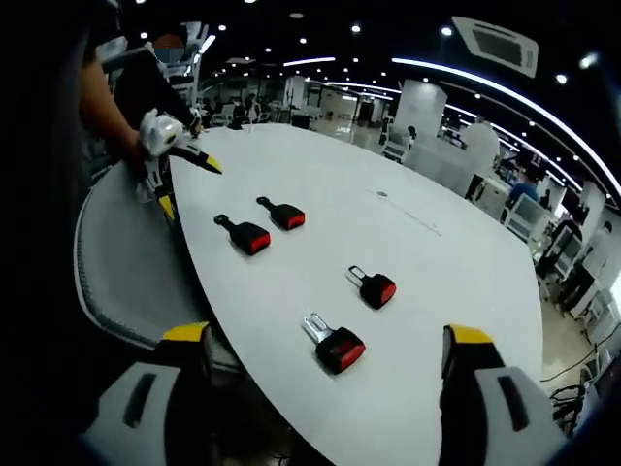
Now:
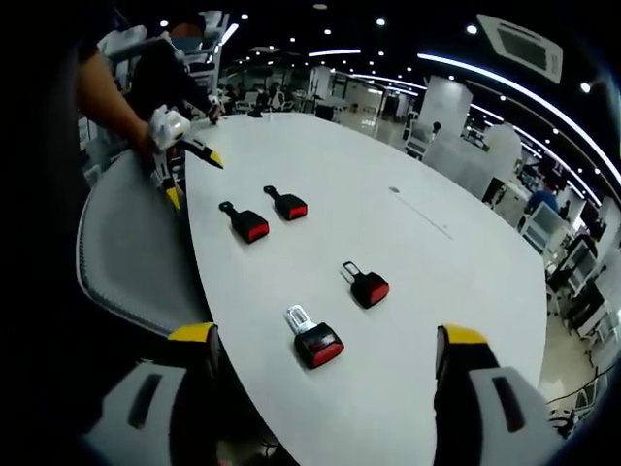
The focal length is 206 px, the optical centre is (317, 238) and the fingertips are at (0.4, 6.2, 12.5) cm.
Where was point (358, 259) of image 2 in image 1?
[360, 263]
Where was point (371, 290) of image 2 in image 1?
[380, 292]
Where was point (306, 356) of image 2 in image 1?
[331, 362]
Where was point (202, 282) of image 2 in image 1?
[207, 298]
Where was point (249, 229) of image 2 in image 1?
[251, 241]
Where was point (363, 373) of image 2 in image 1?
[385, 370]
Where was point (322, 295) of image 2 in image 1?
[332, 300]
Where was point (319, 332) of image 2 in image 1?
[340, 337]
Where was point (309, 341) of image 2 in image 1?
[332, 347]
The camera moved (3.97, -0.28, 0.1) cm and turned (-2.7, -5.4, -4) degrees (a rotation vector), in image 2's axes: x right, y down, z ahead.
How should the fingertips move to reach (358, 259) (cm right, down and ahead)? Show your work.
Match in image 1: (360, 263)
Lens distortion: small
Without the rotation = (360, 263) rotated by (2.7, 5.4, 4) degrees = (379, 257)
Disparity in x = 379 - 358 = 21 px
Pixels from centre = 379 - 317 = 62 px
Depth = (focal length * move right - pixels from centre * move ahead) / disparity = (206 * 3.97 - 62 * 0.1) / 21 = (817.82 - 6.2) / 21 = 811.62 / 21 = 38.6 cm
Right of the camera ~ 7.9 cm
Down from the camera ~ 4.1 cm
From the fingertips = (right, down, depth) - fingertips = (7.9, 4.1, 38.6) - (0.4, 6.2, 12.5) = (7.5, -2.1, 26.1) cm
Is that point where the fingertips would close? no
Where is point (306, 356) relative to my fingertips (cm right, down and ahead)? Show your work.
Match in image 1: (331, 362)
Lens distortion: significant, but it mostly cancels in the depth
Without the rotation = (331, 362) rotated by (2.7, 5.4, 4) degrees = (342, 351)
Disparity in x = 342 - 306 = 36 px
Pixels from centre = 342 - 317 = 25 px
Depth = (focal length * move right - pixels from centre * move ahead) / disparity = (206 * 3.97 - 25 * 0.1) / 36 = (817.82 - 2.5) / 36 = 815.32 / 36 = 22.6 cm
Right of the camera ~ -1.4 cm
Down from the camera ~ 14.7 cm
From the fingertips = (right, down, depth) - fingertips = (-1.4, 14.7, 22.6) - (0.4, 6.2, 12.5) = (-1.8, 8.5, 10.1) cm
Is that point where the fingertips would close? no
